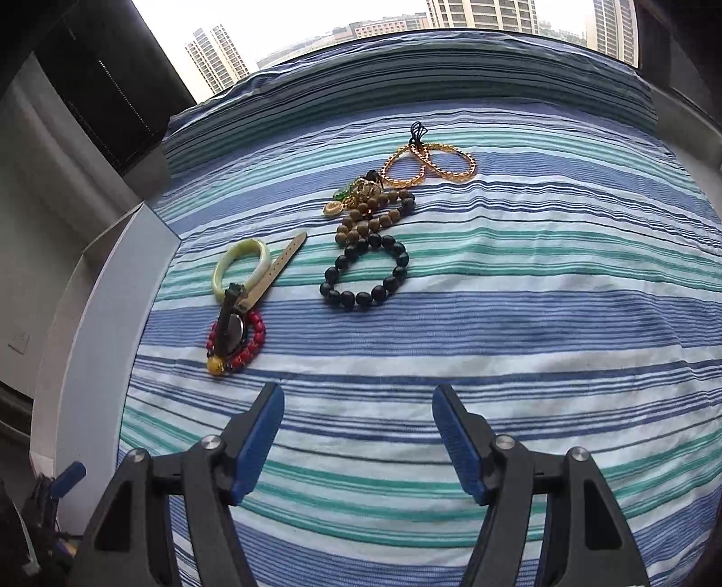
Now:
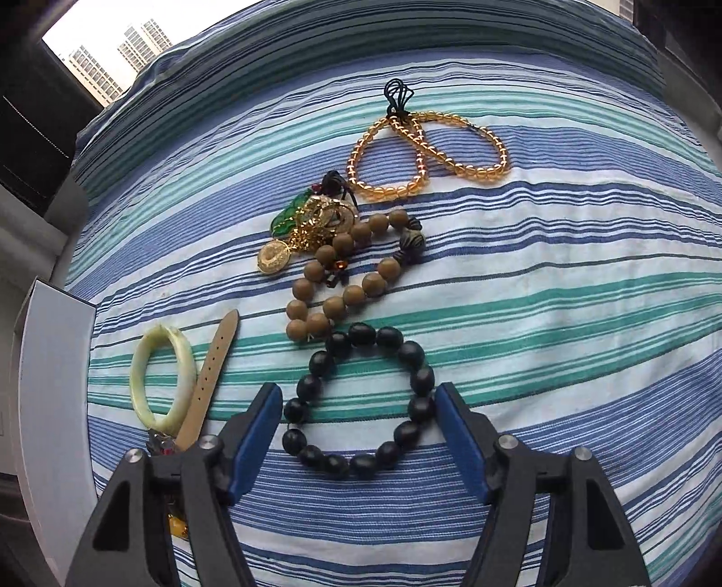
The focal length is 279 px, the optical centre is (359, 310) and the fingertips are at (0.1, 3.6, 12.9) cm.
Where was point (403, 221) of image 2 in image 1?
[405, 195]
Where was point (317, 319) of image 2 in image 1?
[353, 234]
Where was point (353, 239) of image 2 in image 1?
[378, 201]
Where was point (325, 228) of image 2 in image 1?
[364, 195]
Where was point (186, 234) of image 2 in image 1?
[273, 197]
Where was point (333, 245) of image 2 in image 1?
[367, 203]
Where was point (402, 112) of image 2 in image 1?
[418, 142]
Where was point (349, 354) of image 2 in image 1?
[367, 249]
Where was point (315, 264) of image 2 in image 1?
[356, 211]
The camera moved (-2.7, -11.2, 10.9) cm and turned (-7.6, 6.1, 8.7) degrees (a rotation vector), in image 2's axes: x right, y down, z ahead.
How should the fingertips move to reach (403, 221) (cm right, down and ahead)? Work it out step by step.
Same point in image 1: (405, 195)
Lens distortion: too large to triangulate
Depth ≈ 15.0 cm
Right of the camera ≈ 2.5 cm
Down from the camera ≈ -5.0 cm
From the fingertips = (right, down, depth) − fingertips = (2.5, -5.0, 15.0) − (0.1, 3.6, 12.9) = (2.4, -8.6, 2.1) cm
Would closing now pinch that exact spot? no
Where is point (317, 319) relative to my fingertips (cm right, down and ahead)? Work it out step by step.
Same point in image 1: (353, 234)
Lens distortion: small
Corrected for the turn = (353, 234) rotated by (7.6, -6.1, -8.7) degrees = (307, 196)
Disparity in y = 196 − 319 = -123 px
Pixels from centre = 196 − 310 = -114 px
Depth = (focal length × move down − pixels from centre × move ahead) / disparity = (279 × (-11.2) − (-114) × 10.9) / (-123) = (-3124.8 − (-1242.6)) / (-123) = -1882.2 / (-123) = 15.3 cm
Right of the camera = (x − centre x) × depth / focal length = (317 − 359) × 15.3 / 279 = -2.3 cm
Down from the camera = (y − centre y) × depth / focal length = (319 − 310) × 15.3 / 279 = 0.5 cm
From the fingertips = (right, down, depth) − fingertips = (-2.3, 0.5, 15.3) − (0.1, 3.6, 12.9) = (-2.4, -3.1, 2.4) cm
Would closing now pinch that exact spot? no
